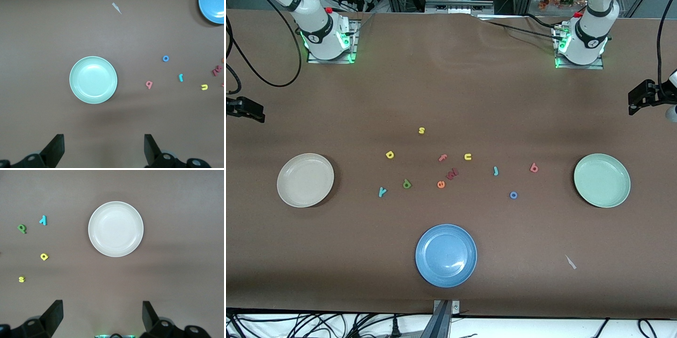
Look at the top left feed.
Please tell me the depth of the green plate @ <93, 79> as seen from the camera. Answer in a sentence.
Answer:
The depth of the green plate @ <93, 79> is 58.0 centimetres.
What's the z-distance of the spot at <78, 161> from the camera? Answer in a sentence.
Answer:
In this image, the depth of the spot at <78, 161> is roughly 64.4 centimetres.
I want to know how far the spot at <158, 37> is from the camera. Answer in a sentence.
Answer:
In camera coordinates, the spot at <158, 37> has a depth of 55.5 centimetres.
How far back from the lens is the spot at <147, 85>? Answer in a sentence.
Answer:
The spot at <147, 85> lies at roughly 58.0 centimetres from the camera.
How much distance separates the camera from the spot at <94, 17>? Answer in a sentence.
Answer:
The spot at <94, 17> lies at roughly 54.5 centimetres from the camera.
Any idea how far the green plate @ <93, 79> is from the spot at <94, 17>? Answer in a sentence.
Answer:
The real-world distance between the green plate @ <93, 79> and the spot at <94, 17> is approximately 25.5 centimetres.
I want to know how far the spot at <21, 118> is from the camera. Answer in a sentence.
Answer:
Measured from the camera, the spot at <21, 118> is 61.5 centimetres away.
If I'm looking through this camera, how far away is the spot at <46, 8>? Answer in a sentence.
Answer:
The spot at <46, 8> lies at roughly 54.3 centimetres from the camera.
